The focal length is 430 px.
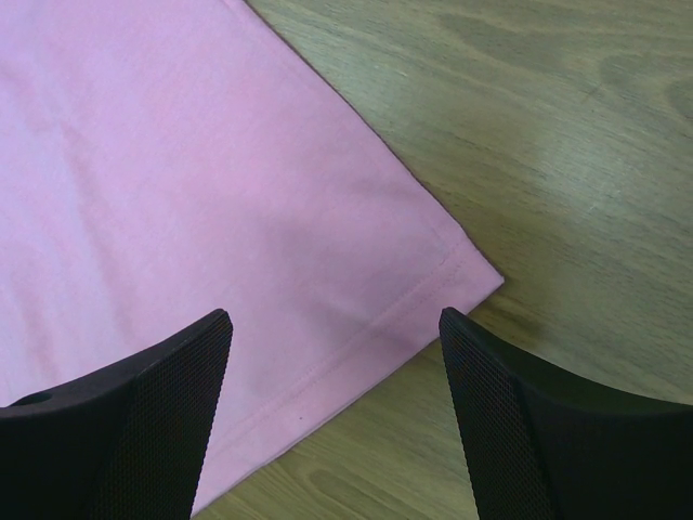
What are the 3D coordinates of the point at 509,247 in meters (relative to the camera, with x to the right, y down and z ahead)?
(0.062, -0.006, 0.165)

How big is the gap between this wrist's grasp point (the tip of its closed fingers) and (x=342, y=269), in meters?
0.042

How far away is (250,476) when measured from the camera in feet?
0.756

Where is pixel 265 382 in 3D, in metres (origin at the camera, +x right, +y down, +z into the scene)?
(-0.041, 0.060, 0.213)

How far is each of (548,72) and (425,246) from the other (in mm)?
76

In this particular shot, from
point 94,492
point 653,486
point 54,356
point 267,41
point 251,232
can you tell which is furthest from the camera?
point 54,356

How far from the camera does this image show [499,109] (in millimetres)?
156

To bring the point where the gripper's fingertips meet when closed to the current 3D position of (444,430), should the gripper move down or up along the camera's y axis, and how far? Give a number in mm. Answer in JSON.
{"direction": "down", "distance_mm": 55}

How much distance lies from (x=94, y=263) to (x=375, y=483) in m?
0.188

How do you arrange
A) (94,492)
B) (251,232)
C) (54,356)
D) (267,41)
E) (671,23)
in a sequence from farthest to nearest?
1. (54,356)
2. (251,232)
3. (267,41)
4. (671,23)
5. (94,492)

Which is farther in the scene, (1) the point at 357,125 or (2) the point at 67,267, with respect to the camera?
(2) the point at 67,267

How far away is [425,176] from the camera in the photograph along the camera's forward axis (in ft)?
0.558

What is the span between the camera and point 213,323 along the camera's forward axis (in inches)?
5.23

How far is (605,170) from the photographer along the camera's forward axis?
0.150m

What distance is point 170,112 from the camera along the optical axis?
0.198 m

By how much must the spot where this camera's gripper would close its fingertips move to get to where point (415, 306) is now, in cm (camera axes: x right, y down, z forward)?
(3.3, -0.1, 3.1)

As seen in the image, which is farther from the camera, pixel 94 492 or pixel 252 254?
pixel 252 254

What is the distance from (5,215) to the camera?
9.74 inches

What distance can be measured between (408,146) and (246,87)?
0.248 ft

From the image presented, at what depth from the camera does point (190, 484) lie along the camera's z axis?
0.371ft

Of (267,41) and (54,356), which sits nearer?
(267,41)

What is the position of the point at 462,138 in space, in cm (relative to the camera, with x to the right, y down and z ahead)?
(4.3, -4.7, 16.2)

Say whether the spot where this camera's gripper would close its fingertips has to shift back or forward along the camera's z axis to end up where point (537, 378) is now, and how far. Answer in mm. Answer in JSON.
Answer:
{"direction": "back", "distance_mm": 64}

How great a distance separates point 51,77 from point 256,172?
4.96 inches

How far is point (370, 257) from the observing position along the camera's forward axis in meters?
0.183

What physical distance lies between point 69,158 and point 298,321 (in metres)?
0.150

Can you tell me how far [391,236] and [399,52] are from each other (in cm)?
7.1
